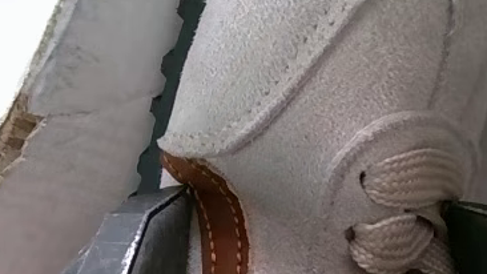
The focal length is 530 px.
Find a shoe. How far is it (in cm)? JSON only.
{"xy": [327, 117], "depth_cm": 8.6}
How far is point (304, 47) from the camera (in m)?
0.08
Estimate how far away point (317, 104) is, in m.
0.09
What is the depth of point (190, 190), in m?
0.10
